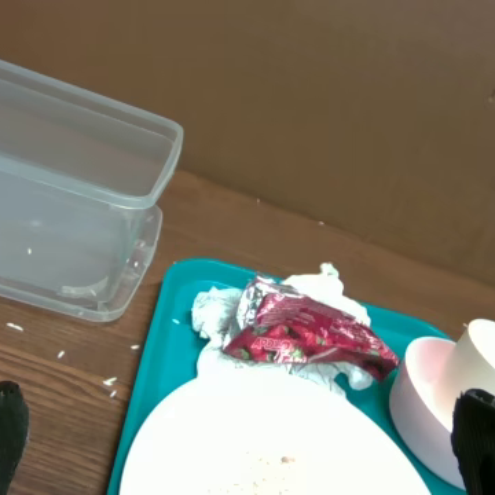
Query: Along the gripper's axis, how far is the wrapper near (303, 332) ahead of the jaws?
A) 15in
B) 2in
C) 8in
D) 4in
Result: C
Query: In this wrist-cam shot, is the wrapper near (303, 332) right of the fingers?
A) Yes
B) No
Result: A
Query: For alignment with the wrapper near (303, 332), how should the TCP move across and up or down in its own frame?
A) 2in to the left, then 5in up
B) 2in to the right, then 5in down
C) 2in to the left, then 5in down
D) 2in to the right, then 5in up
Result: B
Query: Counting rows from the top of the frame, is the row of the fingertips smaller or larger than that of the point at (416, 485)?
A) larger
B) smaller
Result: B
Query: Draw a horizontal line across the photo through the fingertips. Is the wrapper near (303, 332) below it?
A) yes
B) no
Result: B
